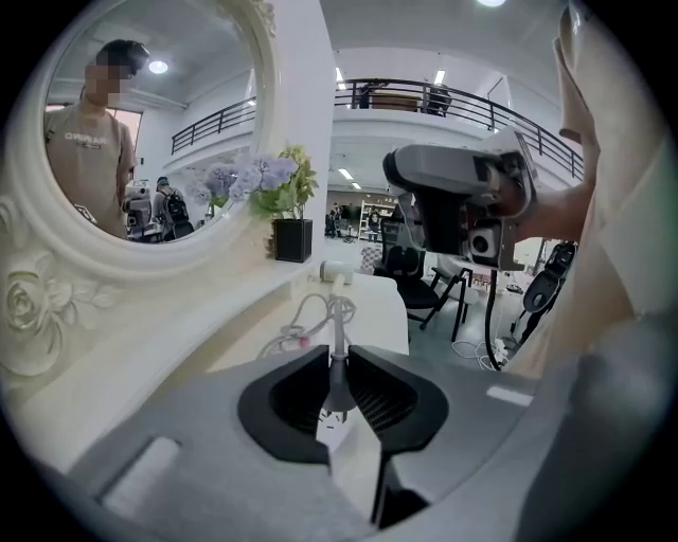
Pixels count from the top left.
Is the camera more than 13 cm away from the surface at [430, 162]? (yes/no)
no
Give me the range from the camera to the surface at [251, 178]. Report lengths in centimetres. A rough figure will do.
24 cm
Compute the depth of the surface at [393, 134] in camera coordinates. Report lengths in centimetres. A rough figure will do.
225 cm
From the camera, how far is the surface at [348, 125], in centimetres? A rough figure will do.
236 cm
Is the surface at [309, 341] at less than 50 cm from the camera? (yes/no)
yes
